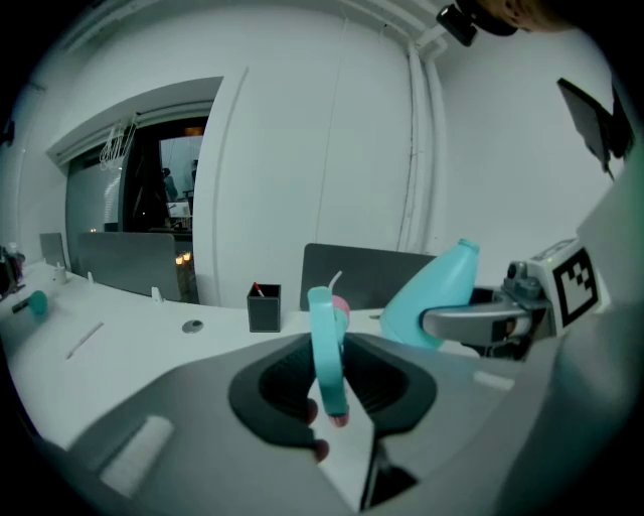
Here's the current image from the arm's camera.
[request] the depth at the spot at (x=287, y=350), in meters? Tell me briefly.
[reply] Looking through the camera, the spot at (x=287, y=350) is about 0.074 m away.
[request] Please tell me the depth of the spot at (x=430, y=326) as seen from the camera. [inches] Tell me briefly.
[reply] The depth of the spot at (x=430, y=326) is 4.5 in.
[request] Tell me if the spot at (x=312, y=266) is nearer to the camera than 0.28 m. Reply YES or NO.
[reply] NO.
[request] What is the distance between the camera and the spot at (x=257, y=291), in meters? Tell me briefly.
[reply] The spot at (x=257, y=291) lies at roughly 0.427 m from the camera.
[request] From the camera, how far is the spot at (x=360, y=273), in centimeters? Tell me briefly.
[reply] The distance between the lens and the spot at (x=360, y=273) is 51.0 cm.
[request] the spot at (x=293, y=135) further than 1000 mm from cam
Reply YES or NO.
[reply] NO.
